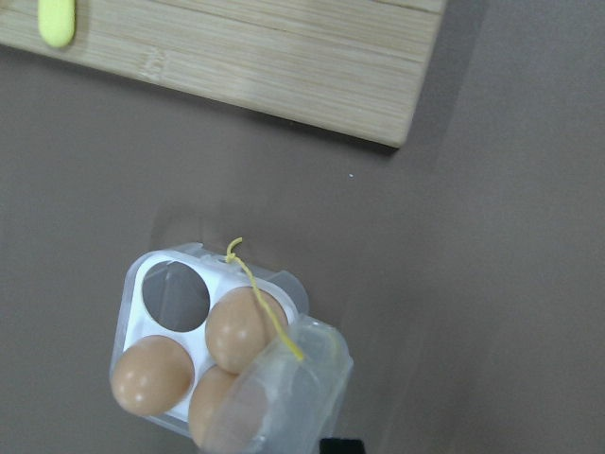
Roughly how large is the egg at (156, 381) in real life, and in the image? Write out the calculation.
Actual size ≈ 4.0 cm
Endpoints: (126, 351), (177, 402)
Apparent size = √((177 − 126)² + (402 − 351)²) = 72 px
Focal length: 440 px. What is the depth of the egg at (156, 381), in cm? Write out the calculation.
Distance from the camera = focal length × actual size ÷ apparent size = 440 × 4.0 ÷ 72 = 24.4 cm
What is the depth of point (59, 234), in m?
0.294
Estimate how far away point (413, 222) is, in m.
0.239
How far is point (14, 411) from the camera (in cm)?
32.9
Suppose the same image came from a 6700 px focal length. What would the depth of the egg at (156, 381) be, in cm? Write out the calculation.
Distance from the camera = focal length × actual size ÷ apparent size = 6700 × 4.0 ÷ 72 = 372.2 cm
